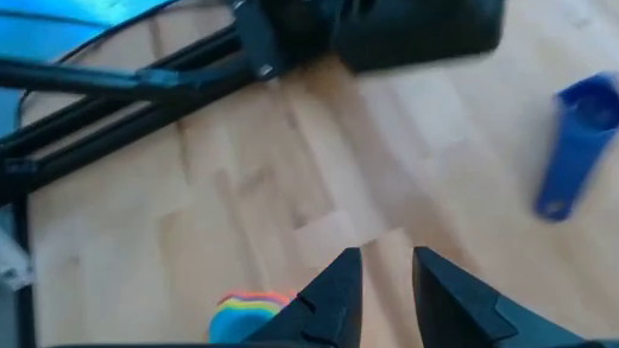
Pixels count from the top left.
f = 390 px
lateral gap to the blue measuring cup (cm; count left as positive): -17.3
